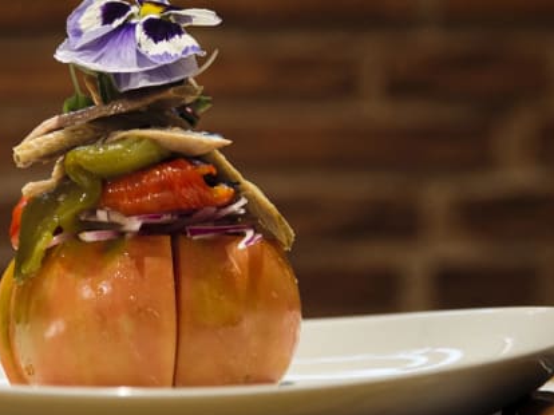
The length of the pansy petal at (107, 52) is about 0.030 m.
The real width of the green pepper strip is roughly 0.016 m.
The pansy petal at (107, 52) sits 0.567 m from the camera.
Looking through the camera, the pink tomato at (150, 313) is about 0.556 m away.
